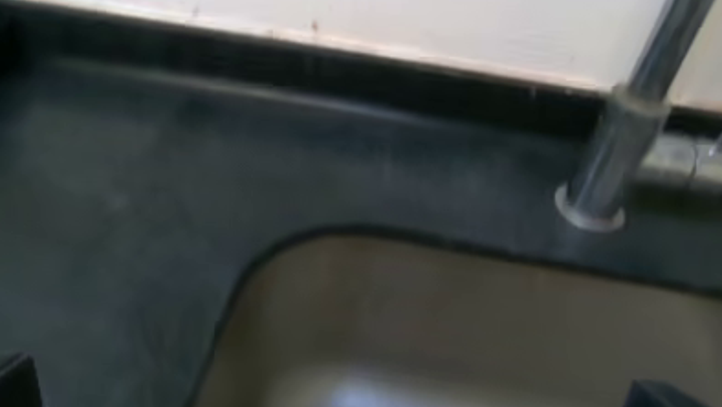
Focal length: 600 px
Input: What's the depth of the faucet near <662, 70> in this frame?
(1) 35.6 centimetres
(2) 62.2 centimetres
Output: (1)
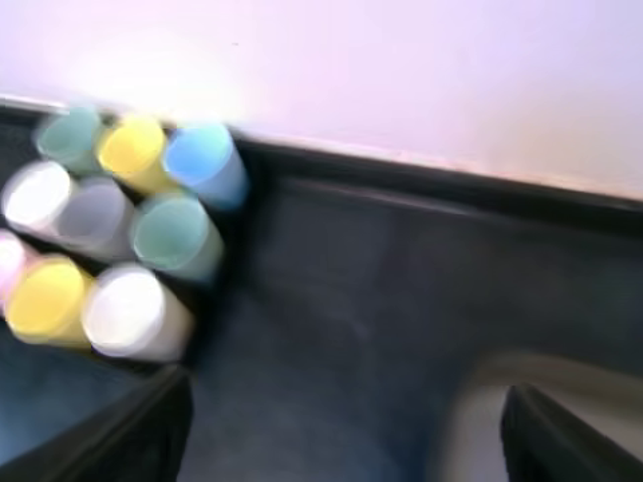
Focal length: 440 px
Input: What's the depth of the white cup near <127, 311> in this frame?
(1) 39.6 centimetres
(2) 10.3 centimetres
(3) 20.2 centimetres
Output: (1)
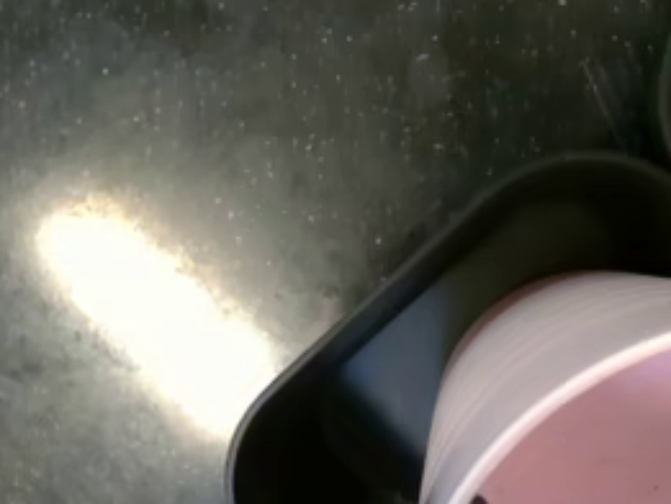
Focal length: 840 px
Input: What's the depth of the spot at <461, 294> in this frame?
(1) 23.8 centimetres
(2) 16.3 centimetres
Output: (2)
